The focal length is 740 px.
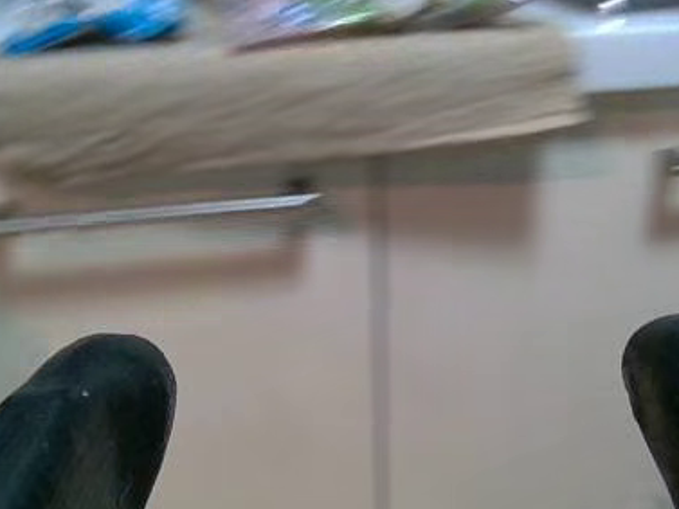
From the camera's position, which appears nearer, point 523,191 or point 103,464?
point 103,464

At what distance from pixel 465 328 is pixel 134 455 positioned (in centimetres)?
45.3

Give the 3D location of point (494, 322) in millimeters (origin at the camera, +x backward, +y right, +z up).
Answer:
(-524, 110, -49)

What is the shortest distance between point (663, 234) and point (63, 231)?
1.290 ft

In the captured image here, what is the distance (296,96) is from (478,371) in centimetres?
25.5

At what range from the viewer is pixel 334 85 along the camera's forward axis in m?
0.40

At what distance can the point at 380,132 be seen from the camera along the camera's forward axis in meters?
0.41

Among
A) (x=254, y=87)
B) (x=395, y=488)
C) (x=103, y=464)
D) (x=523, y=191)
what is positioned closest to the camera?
(x=103, y=464)

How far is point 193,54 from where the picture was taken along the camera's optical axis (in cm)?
39.6

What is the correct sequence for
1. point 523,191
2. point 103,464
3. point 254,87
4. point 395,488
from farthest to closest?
1. point 395,488
2. point 523,191
3. point 254,87
4. point 103,464

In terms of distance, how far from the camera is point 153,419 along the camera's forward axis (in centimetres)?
9.2

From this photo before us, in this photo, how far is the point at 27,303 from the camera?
0.46 metres

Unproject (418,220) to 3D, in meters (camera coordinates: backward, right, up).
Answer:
(-0.478, 0.051, 0.022)

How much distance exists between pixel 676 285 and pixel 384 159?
0.24m

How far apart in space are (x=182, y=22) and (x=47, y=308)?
0.644 feet

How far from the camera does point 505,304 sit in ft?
1.70

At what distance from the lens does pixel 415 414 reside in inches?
21.78

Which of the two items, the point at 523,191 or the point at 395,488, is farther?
the point at 395,488

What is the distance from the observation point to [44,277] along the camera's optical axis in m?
0.45

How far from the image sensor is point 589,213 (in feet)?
1.61

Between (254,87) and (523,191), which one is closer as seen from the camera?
(254,87)

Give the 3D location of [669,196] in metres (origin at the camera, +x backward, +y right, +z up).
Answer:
(-0.493, 0.220, 0.038)

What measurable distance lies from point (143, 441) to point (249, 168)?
1.139 ft
